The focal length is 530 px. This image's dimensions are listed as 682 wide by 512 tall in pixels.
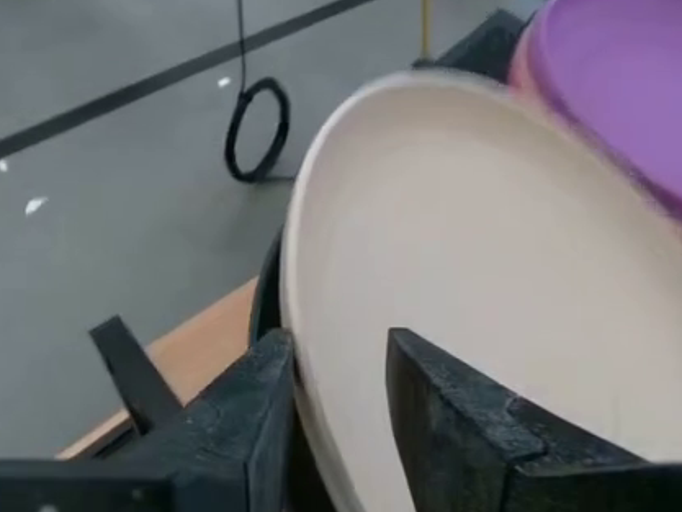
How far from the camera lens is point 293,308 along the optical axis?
0.12 metres

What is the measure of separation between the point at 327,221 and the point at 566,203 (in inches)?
4.58

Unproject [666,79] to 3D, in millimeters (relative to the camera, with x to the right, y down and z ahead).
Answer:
(169, -92, 291)

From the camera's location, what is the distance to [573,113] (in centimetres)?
24.7

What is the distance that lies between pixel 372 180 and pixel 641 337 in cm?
13.0

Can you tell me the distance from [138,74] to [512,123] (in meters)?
1.68

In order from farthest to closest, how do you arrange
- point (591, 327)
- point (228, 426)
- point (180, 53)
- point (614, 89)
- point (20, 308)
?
point (180, 53) → point (20, 308) → point (614, 89) → point (591, 327) → point (228, 426)

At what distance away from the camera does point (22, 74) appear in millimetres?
1549

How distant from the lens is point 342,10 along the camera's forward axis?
78.61 inches

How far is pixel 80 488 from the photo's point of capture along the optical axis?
0.106 ft

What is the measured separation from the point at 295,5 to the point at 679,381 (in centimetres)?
201.2

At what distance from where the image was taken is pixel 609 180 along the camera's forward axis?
223 millimetres

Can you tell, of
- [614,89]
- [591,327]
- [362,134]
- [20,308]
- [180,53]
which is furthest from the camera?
[180,53]

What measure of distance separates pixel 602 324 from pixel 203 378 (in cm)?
15.7

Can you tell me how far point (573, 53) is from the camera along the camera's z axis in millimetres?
280

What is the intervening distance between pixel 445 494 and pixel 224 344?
0.468ft

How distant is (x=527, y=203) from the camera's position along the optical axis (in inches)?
8.46

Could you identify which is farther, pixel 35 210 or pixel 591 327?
pixel 35 210

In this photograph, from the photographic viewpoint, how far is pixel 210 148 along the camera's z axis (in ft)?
5.06

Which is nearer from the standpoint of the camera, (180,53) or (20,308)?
(20,308)

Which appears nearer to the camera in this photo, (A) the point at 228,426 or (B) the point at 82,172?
(A) the point at 228,426

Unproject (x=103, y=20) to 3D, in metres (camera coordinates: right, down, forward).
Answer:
(-0.810, -0.804, 1.741)

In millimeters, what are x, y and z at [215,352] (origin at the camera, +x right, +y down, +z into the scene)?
(-49, 38, 202)
